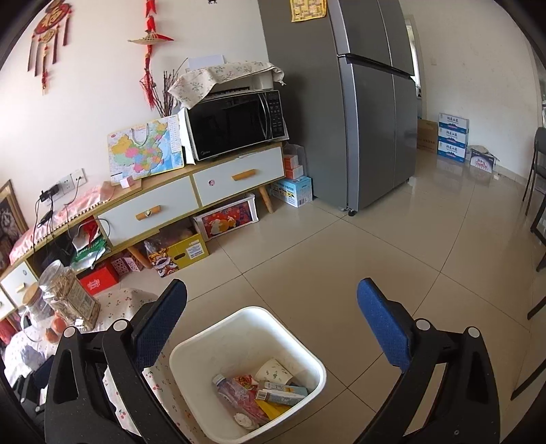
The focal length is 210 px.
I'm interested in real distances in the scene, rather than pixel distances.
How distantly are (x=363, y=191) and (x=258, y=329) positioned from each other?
2.839ft

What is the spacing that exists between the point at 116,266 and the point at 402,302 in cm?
133.4

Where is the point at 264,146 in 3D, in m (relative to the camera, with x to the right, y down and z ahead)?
(-0.045, -0.389, 1.017)

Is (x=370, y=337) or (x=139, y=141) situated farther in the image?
(x=139, y=141)

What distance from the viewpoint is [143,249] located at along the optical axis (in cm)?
90.1

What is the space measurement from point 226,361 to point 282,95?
1.30 metres

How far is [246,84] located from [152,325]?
1.06 metres

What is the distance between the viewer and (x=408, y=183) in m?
1.33

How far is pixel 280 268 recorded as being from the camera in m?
0.85

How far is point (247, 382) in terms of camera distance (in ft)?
1.37

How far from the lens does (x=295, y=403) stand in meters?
0.35

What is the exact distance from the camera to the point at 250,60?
101.3cm

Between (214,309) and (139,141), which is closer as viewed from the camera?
(214,309)

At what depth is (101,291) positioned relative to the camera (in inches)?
31.78

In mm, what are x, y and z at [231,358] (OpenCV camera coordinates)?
(-97, 318, 416)

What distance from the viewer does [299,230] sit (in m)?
1.06

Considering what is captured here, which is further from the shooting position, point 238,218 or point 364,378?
point 238,218
